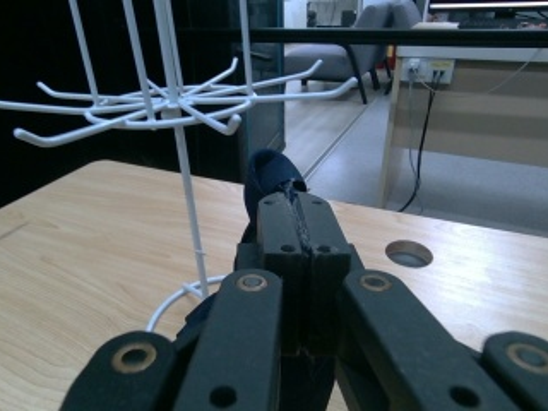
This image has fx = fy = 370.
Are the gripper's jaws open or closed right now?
The gripper's jaws are closed, or very nearly so.
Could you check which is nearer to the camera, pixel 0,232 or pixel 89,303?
The nearer to the camera, of pixel 0,232 and pixel 89,303, is pixel 89,303.
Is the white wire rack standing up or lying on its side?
The white wire rack is standing upright.
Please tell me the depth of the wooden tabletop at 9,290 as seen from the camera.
In camera coordinates, the wooden tabletop at 9,290 has a depth of 37.7 cm.
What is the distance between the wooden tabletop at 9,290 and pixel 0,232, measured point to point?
The estimated distance from pixel 0,232 to the wooden tabletop at 9,290 is 13.6 cm.
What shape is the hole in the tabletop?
Round
